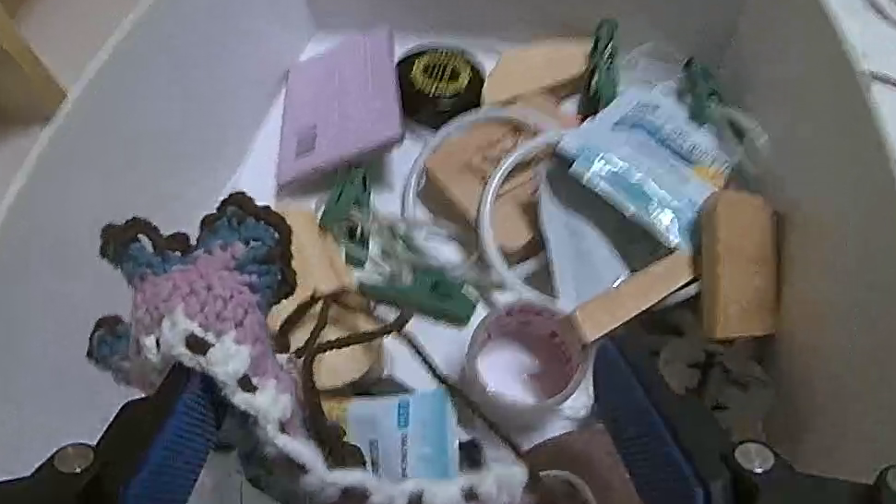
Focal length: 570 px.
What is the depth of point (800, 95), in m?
0.188
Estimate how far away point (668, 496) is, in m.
0.071
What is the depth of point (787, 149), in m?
0.197
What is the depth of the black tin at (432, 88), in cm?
28.2
